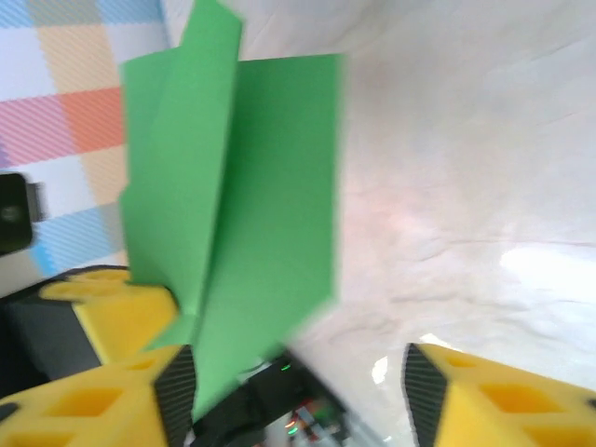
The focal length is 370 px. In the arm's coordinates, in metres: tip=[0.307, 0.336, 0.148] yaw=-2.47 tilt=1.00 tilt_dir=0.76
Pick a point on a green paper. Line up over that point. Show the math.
Green paper: at (170, 197)
Going straight down, the gripper lands at: (567, 216)
Offset right in the picture ~ -0.092 m
Offset up in the picture ~ 0.011 m
Picture right, in the arm's axes = (cos(yaw), sin(yaw)) = (cos(-2.47), sin(-2.47)) = (-0.783, -0.622)
Picture up, in the arm's axes = (-sin(yaw), cos(yaw)) = (0.622, -0.783)
Move = offset right * picture right + offset up * picture up = -0.092 * (-0.783, -0.622) + 0.011 * (0.622, -0.783) = (0.079, 0.049) m
New position = tip + move = (0.307, 0.336) + (0.079, 0.049) = (0.386, 0.385) m
Distance to move = sqrt(0.079**2 + 0.049**2) = 0.093 m
Lined up before moving (within 0.02 m)? 0.093 >= 0.02, so no
